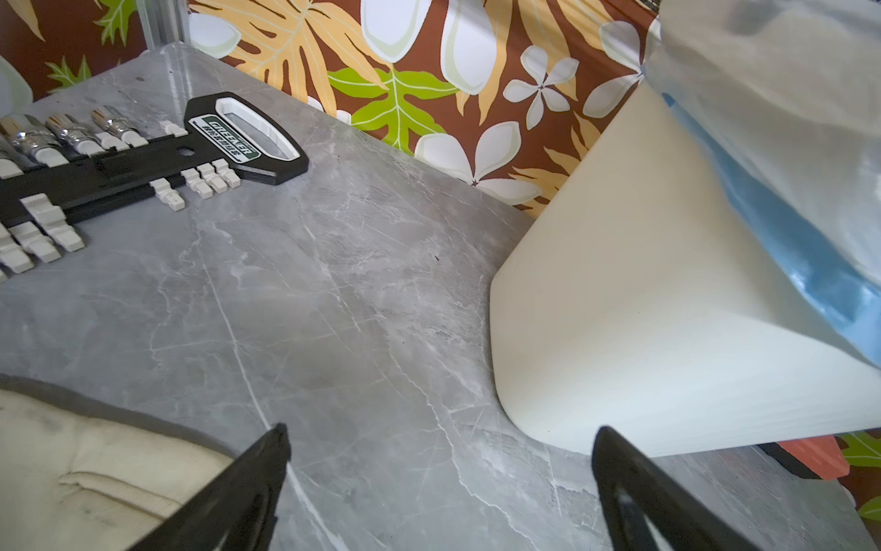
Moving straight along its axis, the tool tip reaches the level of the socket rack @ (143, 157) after 22.6 cm.
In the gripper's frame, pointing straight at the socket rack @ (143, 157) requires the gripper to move up.
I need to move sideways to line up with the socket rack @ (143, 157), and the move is 26.3 cm left.
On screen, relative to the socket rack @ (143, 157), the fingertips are lower.
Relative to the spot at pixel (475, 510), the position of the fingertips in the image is higher.
